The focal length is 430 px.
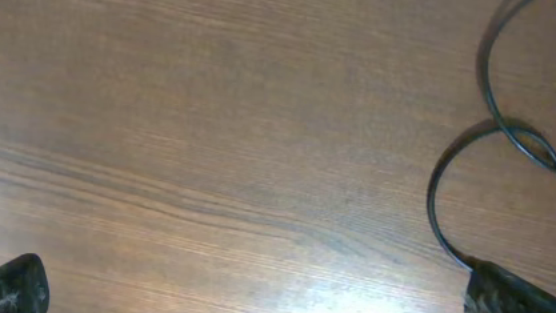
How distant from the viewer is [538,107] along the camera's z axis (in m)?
0.404

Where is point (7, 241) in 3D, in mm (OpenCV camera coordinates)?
(-247, 78, 388)

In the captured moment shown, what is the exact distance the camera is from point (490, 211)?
412 mm

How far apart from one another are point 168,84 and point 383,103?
19.4cm

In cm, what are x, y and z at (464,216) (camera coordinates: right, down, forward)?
(17.2, 5.5, 41.2)

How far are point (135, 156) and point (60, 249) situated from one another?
0.110 metres

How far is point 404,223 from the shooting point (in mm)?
409

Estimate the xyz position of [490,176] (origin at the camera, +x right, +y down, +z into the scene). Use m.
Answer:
(0.195, 0.018, 0.409)

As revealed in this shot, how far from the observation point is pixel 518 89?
0.401m

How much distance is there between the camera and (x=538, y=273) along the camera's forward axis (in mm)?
422

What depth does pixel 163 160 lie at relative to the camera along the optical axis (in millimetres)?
388

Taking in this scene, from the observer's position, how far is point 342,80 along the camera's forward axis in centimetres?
39.0

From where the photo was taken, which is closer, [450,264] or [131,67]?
[131,67]

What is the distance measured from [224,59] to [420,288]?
0.915 feet

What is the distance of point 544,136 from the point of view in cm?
40.7

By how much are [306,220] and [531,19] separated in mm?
276

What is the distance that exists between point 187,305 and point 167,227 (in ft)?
0.249

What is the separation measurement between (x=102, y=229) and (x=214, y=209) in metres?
0.104

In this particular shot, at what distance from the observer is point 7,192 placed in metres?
0.382

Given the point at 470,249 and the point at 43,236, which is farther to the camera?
the point at 470,249
